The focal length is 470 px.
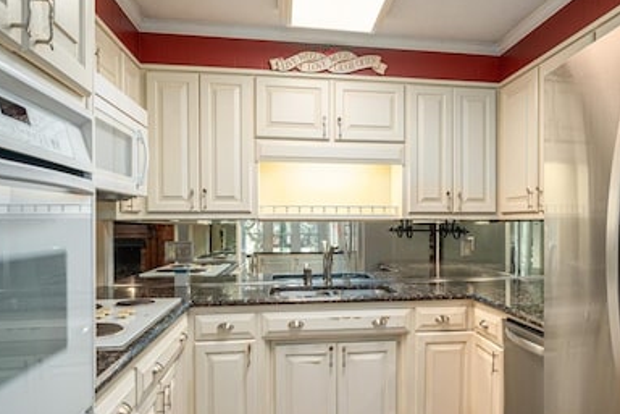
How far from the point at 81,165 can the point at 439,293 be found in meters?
2.06

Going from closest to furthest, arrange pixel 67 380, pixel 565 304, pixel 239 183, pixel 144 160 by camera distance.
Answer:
1. pixel 67 380
2. pixel 565 304
3. pixel 144 160
4. pixel 239 183

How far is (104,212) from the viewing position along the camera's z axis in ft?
8.24

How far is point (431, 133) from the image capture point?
3.04 m

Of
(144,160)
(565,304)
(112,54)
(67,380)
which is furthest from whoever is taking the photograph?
(112,54)

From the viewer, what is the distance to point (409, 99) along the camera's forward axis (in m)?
3.04

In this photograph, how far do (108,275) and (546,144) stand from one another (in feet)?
8.07

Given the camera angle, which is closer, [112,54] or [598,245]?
[598,245]

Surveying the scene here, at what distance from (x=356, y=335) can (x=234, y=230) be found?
110 centimetres

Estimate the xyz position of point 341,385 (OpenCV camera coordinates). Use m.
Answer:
(0.18, 1.00, 2.55)

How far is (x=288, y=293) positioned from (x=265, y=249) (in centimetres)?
41

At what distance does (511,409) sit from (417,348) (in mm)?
632

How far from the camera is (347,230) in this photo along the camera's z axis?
10.4ft

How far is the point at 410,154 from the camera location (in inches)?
119

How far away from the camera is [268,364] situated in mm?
2549

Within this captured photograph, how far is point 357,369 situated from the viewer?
8.41ft

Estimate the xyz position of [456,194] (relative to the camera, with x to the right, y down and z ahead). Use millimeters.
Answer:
(977, -77, 3019)

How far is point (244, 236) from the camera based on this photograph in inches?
124

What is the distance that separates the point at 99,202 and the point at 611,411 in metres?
2.28

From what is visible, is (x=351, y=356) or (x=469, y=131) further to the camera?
(x=469, y=131)

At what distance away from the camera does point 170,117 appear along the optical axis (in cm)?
294

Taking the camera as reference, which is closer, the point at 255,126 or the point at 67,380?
the point at 67,380

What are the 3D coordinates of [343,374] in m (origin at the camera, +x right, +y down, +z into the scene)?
(0.19, 0.93, 2.56)
